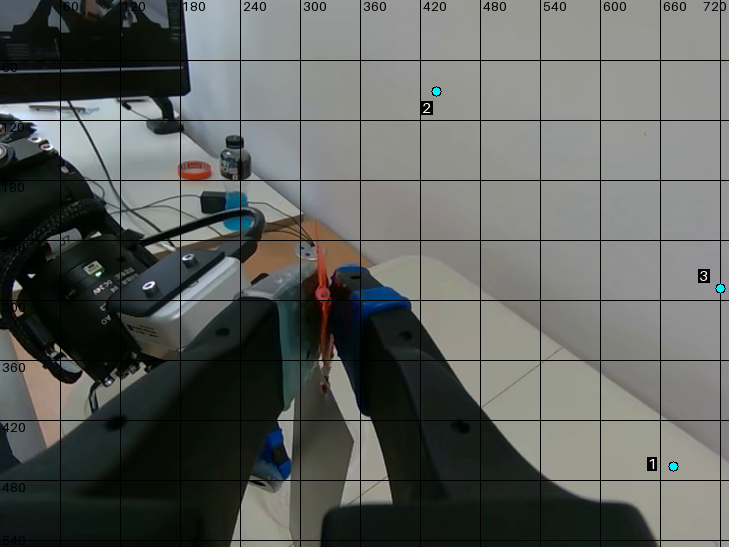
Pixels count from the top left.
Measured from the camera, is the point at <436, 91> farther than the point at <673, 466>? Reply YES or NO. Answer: YES
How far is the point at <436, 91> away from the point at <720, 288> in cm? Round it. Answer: 52
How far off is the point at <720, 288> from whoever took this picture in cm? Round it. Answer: 55
